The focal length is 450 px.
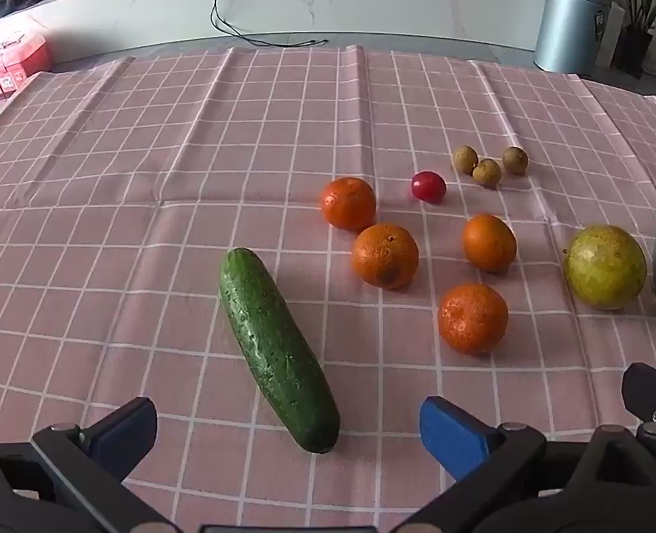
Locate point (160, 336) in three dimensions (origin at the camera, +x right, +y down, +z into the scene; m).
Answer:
(-0.119, 0.049, 0.305)

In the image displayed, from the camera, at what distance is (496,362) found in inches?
11.61

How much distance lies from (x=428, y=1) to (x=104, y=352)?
68.26 inches

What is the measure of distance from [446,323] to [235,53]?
1.690ft

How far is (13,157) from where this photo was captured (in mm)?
463

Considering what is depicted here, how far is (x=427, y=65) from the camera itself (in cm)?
57.5

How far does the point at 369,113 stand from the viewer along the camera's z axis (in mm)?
488

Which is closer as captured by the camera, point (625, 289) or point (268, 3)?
point (625, 289)

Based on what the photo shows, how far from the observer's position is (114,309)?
1.048 feet

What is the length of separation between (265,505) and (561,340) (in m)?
0.238

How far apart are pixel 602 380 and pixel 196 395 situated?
29.0 centimetres

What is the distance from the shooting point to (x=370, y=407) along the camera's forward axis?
0.275 metres

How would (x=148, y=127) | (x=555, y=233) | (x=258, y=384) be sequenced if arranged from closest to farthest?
(x=258, y=384) < (x=555, y=233) < (x=148, y=127)

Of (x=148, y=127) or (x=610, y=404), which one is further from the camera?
(x=148, y=127)

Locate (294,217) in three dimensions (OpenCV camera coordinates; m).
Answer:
(-0.028, -0.041, 0.379)

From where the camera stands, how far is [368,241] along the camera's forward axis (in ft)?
1.037

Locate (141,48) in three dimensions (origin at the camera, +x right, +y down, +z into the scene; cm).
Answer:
(-74.6, -91.7, 161.0)

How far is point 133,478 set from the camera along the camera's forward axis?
0.239 m

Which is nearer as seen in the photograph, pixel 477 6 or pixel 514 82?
pixel 514 82

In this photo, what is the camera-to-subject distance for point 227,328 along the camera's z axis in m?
0.311

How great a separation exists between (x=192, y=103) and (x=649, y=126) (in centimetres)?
64.3

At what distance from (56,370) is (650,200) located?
601mm

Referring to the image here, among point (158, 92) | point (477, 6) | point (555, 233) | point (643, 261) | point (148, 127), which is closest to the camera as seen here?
point (643, 261)
